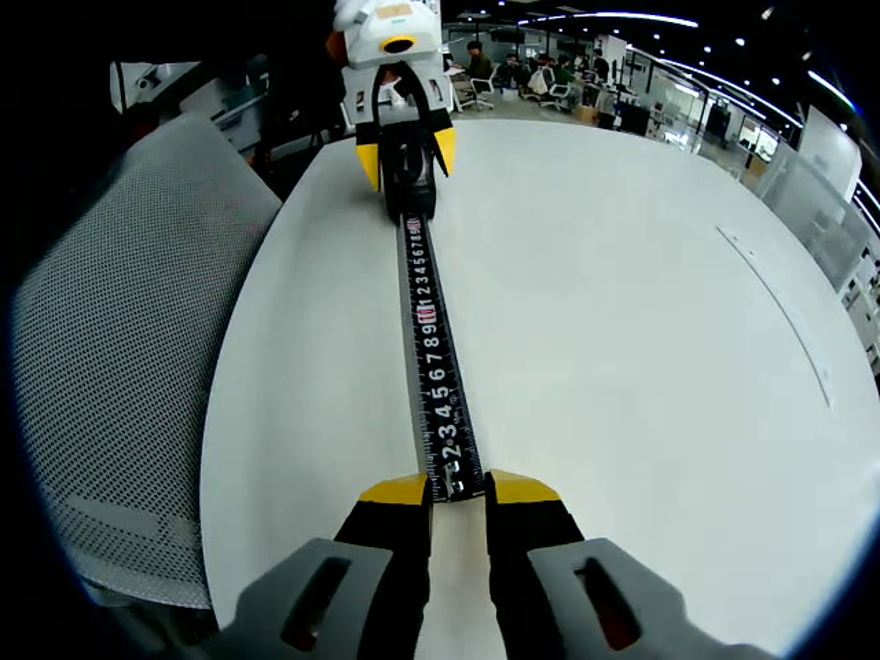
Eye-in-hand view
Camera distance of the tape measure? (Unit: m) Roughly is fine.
0.12 meters.
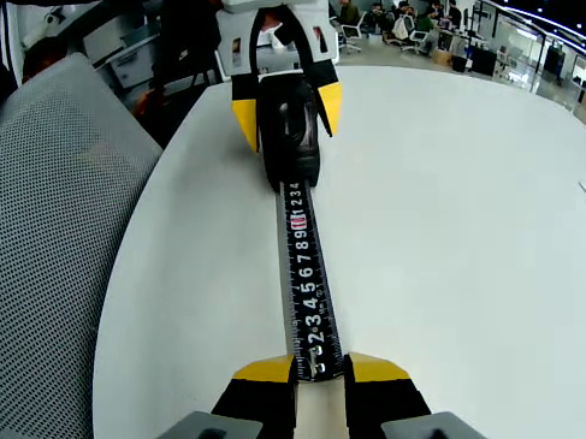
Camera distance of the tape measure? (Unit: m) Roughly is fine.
0.13 meters.
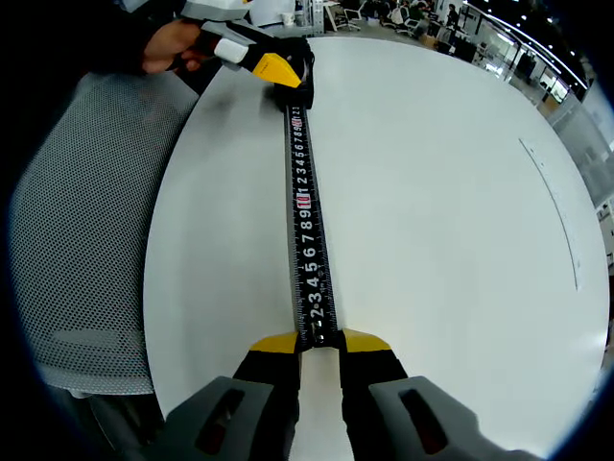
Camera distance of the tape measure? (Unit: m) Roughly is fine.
0.12 meters.
